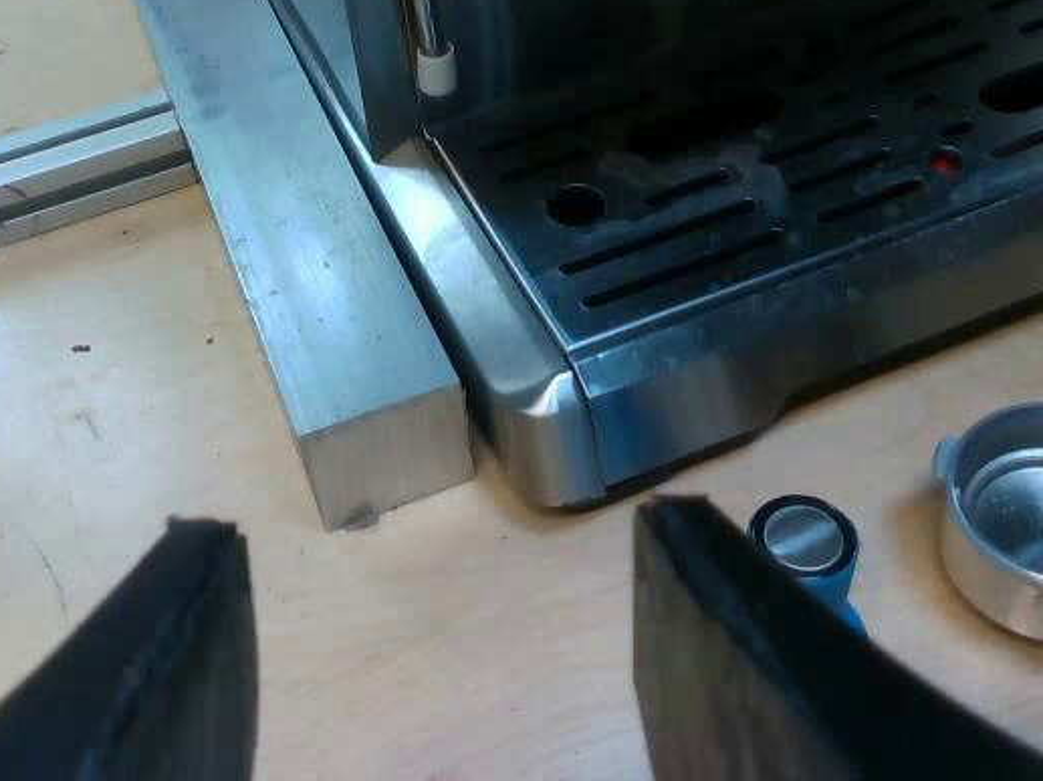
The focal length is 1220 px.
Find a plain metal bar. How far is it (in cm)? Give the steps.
Position in the image: (281, 216)
Edges: (200, 176), (331, 129)
Span in the image = sqrt((331 - 200)^2 + (176 - 129)^2) = 139 px
Real span: about 5.0 cm
Distance = focal length * real span / span in the image = 1220 * 5.0 / 139 = 43.9 cm
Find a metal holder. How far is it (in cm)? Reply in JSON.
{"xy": [999, 519], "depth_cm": 34.7}
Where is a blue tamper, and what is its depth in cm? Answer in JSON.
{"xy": [807, 539], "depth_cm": 29.2}
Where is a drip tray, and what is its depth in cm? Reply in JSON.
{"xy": [801, 247], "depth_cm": 37.0}
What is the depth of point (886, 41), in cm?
42.9
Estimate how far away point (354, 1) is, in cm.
38.4
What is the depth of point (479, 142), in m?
0.418
